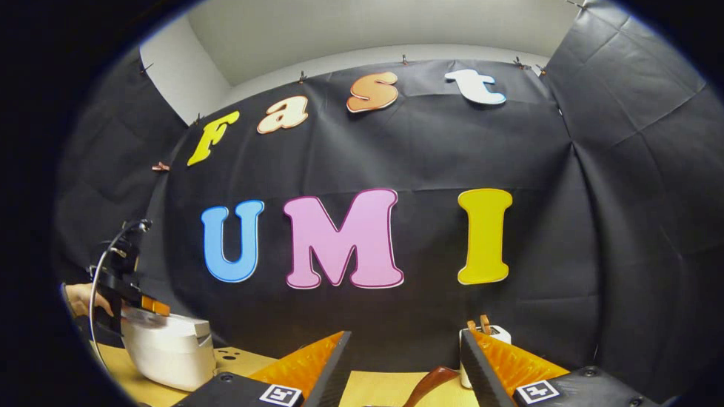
How much larger is the depth of point column 288, row 89 than that of point column 350, row 204?
about 32.1 centimetres
How much larger is the depth of point column 423, row 124 than that of point column 580, row 305?
about 35.5 centimetres
Could you estimate how far point column 446, row 149 is from the camera?
about 68.7 centimetres
